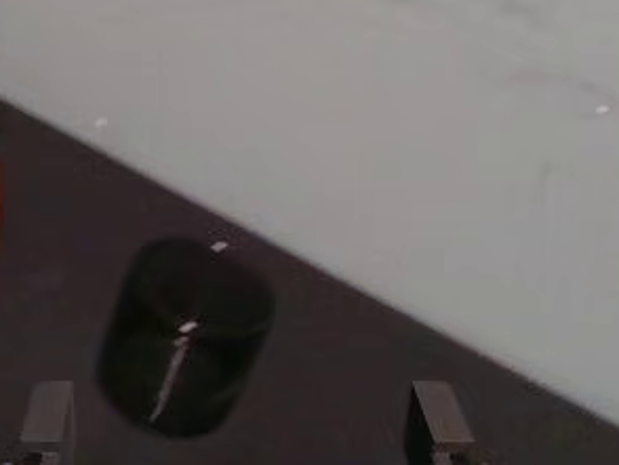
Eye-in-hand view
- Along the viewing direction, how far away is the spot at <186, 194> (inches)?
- 21.0 inches.
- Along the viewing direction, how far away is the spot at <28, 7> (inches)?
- 20.4 inches.
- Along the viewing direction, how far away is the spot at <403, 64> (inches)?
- 18.1 inches.
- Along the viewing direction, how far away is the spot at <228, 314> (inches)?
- 15.2 inches.
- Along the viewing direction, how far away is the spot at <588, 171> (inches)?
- 17.8 inches.
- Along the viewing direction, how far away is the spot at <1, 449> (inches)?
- 12.3 inches.
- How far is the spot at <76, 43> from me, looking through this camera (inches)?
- 20.4 inches.
